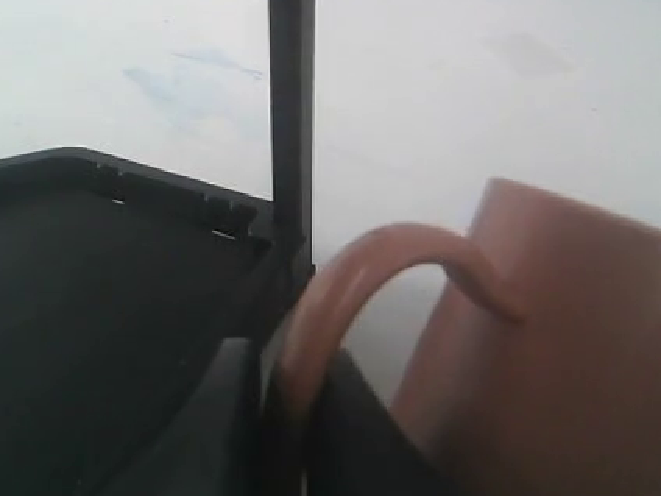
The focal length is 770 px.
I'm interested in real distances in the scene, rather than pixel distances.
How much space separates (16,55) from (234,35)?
121 millimetres

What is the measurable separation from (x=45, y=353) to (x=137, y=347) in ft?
0.088

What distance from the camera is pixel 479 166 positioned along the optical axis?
324 millimetres

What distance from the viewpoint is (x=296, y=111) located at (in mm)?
216

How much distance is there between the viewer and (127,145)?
335mm

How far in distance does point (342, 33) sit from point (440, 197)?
16.8 centimetres

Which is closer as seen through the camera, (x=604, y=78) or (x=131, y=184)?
(x=131, y=184)

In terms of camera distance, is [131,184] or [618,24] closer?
[131,184]

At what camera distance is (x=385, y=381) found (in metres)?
0.231

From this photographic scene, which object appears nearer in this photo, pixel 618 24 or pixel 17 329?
pixel 17 329

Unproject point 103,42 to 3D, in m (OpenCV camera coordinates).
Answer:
(-0.128, -0.116, 0.423)

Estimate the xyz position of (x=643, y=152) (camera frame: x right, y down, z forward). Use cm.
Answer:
(13.2, -4.1, 33.3)

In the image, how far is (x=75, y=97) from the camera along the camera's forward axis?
371mm

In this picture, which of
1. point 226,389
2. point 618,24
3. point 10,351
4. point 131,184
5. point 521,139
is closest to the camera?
point 226,389

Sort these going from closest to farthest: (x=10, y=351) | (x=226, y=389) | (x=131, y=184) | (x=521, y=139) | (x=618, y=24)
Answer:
(x=226, y=389) < (x=10, y=351) < (x=131, y=184) < (x=521, y=139) < (x=618, y=24)

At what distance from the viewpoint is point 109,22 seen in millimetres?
445

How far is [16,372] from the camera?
0.713ft

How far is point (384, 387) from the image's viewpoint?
229mm

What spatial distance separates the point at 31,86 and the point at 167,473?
0.348m

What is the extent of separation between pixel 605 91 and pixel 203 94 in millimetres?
195

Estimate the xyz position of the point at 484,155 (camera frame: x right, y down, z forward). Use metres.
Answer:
(0.065, -0.040, 0.331)

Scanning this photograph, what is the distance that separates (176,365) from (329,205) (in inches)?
4.26

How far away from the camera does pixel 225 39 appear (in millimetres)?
427
